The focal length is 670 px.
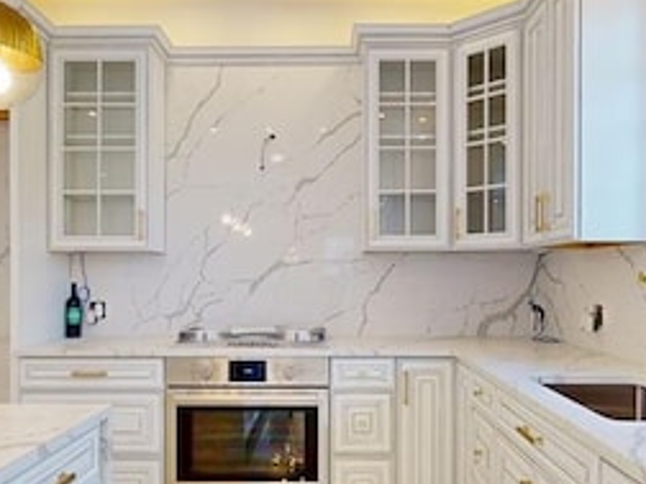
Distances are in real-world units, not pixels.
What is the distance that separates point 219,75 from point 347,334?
1574 mm

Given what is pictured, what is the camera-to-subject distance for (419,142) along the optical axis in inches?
136

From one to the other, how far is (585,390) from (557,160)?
88cm

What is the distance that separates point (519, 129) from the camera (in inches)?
120

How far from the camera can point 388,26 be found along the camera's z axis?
337 centimetres

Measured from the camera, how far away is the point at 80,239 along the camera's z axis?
3.41m

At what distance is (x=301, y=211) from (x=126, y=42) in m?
1.22

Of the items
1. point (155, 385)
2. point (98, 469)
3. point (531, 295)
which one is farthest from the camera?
point (531, 295)

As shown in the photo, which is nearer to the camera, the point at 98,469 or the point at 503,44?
the point at 98,469

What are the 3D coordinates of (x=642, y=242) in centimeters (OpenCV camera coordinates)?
(116, 0, 242)

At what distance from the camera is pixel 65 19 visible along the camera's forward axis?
384 cm

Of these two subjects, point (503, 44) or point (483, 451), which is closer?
point (483, 451)

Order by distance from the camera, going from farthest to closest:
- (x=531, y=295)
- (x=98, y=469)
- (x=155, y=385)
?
(x=531, y=295)
(x=155, y=385)
(x=98, y=469)

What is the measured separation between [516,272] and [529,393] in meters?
1.79

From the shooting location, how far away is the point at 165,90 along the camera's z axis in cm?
368

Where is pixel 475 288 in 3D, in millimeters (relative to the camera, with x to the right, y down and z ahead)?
(836, 257, 3659)

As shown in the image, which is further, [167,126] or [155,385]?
[167,126]

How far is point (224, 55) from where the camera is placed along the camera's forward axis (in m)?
3.67

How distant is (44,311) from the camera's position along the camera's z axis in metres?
3.35

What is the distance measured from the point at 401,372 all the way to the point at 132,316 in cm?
154

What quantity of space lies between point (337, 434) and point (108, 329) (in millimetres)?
1437

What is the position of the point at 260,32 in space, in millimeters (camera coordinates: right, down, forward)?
(-348, -1168, 3832)

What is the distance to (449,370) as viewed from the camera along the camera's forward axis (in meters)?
3.08
